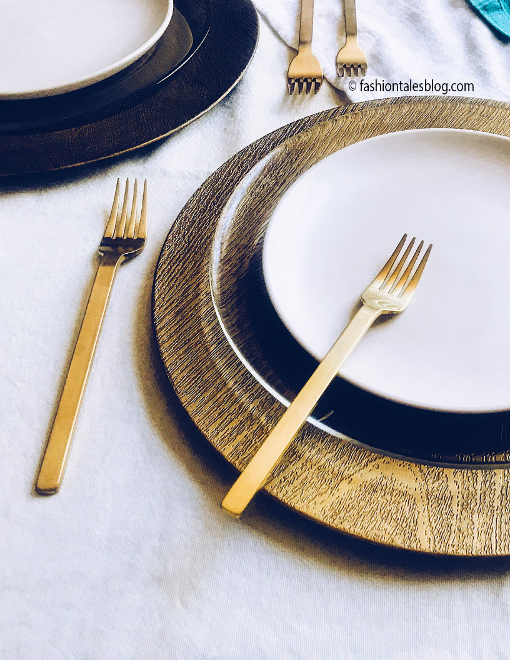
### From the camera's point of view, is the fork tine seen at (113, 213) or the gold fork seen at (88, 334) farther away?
fork tine

